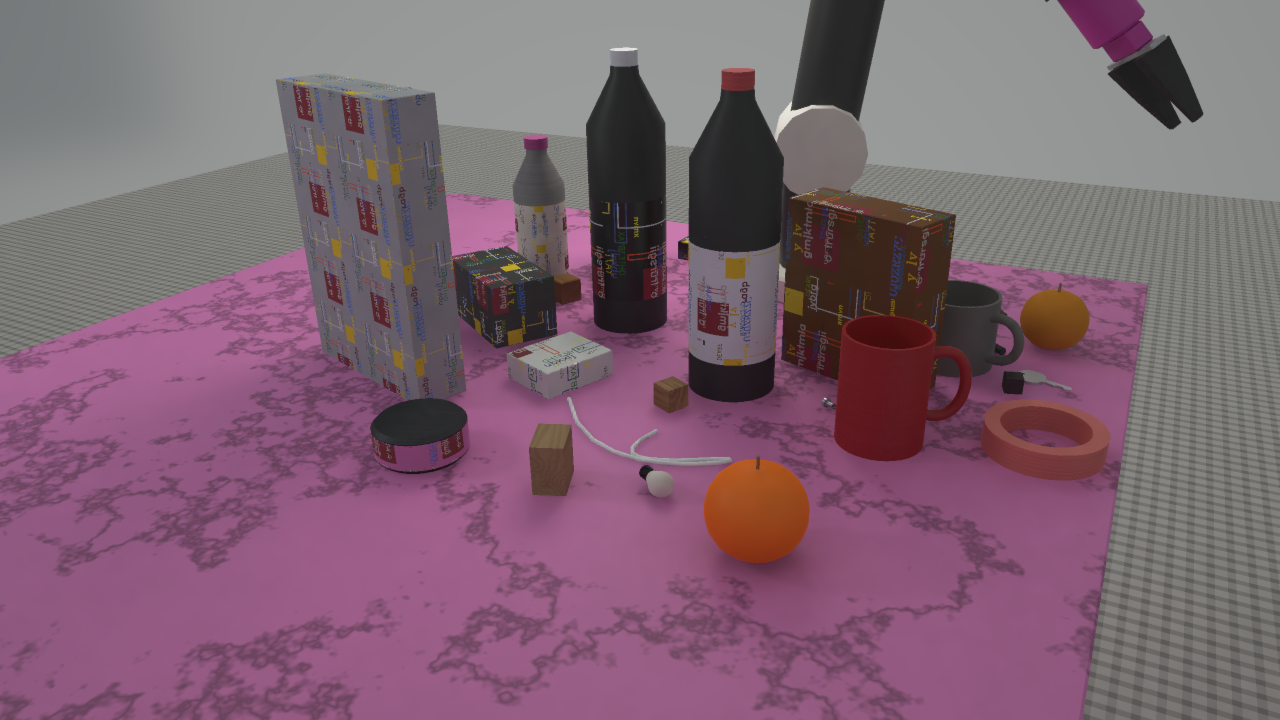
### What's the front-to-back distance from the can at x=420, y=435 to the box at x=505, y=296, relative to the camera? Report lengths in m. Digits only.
0.24

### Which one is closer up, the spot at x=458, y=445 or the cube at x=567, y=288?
spot at x=458, y=445

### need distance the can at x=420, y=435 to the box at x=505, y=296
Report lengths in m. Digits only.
0.27

